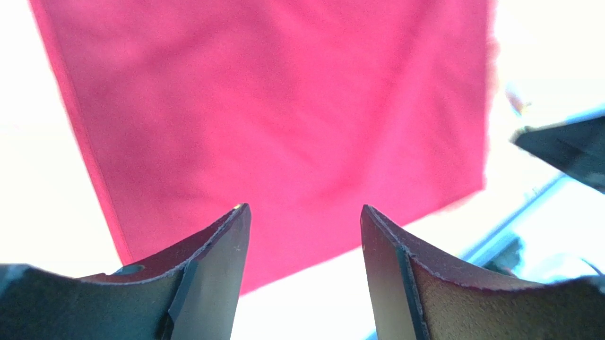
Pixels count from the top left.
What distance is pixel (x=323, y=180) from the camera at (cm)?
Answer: 32.5 cm
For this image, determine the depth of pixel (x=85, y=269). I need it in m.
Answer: 0.240 m
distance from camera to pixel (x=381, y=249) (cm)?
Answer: 10.8 cm
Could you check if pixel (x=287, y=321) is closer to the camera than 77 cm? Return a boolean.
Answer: true
